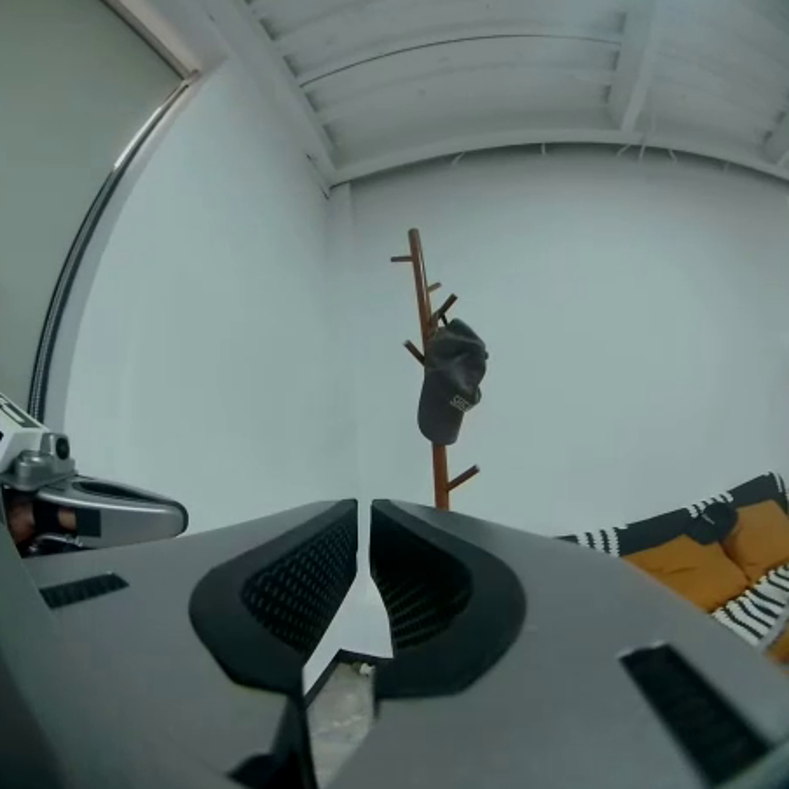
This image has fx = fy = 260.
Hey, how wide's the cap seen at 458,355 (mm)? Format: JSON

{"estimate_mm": 110}

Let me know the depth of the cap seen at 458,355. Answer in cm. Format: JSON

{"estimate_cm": 50.5}

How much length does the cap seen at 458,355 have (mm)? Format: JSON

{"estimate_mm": 266}

